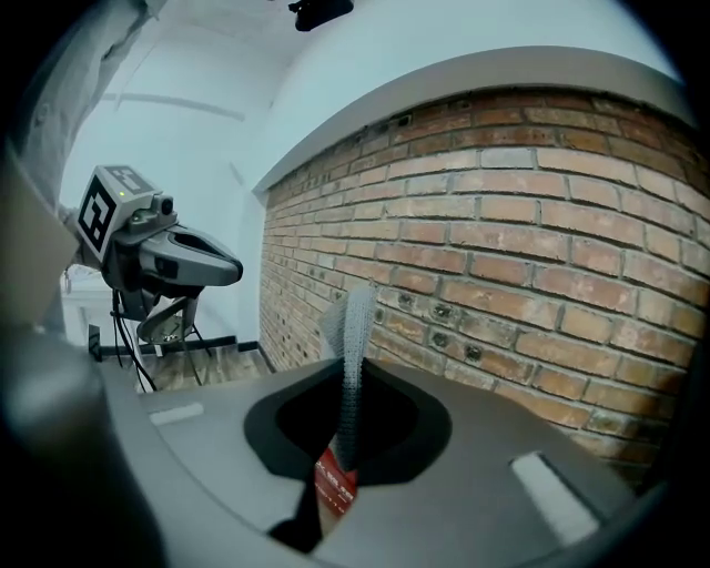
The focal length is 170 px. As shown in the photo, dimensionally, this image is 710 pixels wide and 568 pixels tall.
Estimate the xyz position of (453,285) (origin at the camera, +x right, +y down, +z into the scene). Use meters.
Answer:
(0.207, 0.015, 0.324)

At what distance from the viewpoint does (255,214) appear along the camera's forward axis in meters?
1.24

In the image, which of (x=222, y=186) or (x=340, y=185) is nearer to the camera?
(x=340, y=185)

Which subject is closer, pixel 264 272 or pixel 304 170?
pixel 304 170

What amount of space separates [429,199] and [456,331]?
12.00 inches

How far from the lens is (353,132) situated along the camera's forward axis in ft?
1.62

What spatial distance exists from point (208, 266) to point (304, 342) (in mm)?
724

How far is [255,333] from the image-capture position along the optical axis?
4.614 feet

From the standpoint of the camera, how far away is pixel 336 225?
59.3 centimetres

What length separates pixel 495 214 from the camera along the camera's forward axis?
0.26 m

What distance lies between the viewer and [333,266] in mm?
608

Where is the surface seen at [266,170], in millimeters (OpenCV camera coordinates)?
(-533, -654, 836)

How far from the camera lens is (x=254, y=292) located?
135.1 centimetres

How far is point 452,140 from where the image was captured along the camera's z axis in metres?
0.30

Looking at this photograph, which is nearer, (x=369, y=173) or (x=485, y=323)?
(x=485, y=323)

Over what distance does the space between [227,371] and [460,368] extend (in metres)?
1.55

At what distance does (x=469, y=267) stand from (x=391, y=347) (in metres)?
0.28
